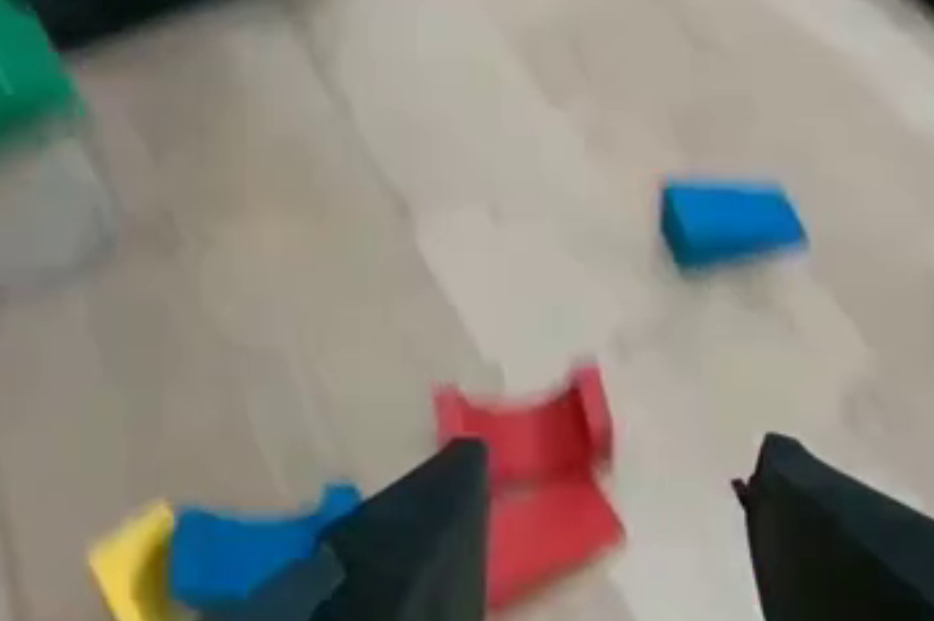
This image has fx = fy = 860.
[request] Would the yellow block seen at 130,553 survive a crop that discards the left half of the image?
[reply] no
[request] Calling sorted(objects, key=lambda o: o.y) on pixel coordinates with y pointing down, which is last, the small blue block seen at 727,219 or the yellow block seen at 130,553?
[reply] the yellow block
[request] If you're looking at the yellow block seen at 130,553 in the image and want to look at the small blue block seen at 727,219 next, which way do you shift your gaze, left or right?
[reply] right
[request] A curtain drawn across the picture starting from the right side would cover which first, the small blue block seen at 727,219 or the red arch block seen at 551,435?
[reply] the small blue block
